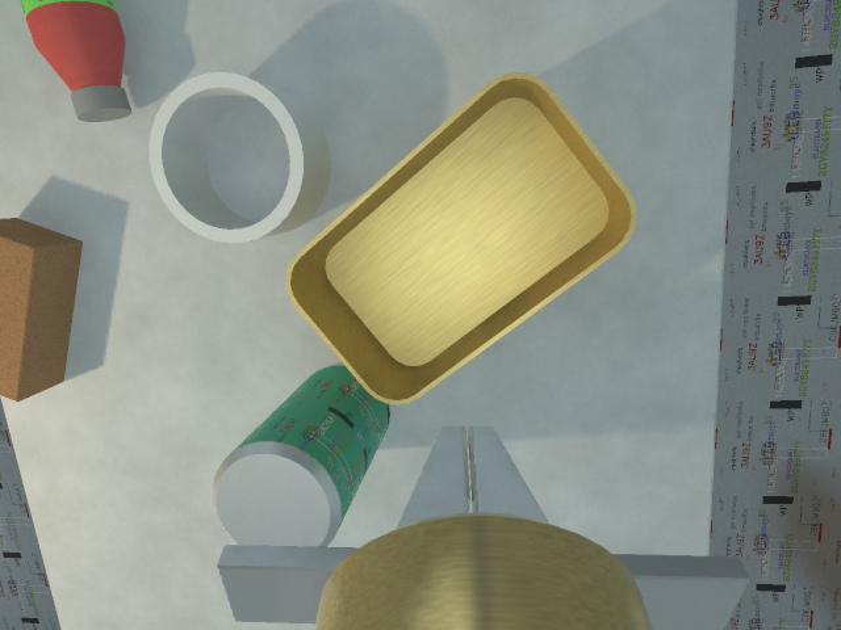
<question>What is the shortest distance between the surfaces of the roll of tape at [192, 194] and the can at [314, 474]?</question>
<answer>Around 3.7 inches.</answer>
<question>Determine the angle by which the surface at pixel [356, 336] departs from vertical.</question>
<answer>Around 0°.</answer>
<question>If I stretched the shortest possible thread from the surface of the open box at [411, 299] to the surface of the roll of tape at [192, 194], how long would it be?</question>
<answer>Around 0.8 inches.</answer>
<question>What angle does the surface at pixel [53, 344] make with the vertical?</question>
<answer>Around 0°.</answer>
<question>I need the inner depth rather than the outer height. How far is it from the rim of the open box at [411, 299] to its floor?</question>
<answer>Around 2.3 inches.</answer>
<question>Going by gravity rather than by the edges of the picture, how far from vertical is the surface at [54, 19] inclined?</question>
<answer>Around 78°.</answer>
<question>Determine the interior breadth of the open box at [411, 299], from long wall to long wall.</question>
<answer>Around 3.8 inches.</answer>
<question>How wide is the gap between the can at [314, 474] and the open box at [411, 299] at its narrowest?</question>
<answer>Around 0.7 inches.</answer>
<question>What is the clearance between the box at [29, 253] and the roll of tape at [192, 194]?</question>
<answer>Around 3.9 inches.</answer>
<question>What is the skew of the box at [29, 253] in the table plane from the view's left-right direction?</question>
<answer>Around 72°.</answer>
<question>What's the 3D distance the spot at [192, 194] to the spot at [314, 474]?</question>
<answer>Around 7.4 inches.</answer>
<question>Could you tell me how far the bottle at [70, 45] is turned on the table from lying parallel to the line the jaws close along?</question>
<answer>Around 77°.</answer>
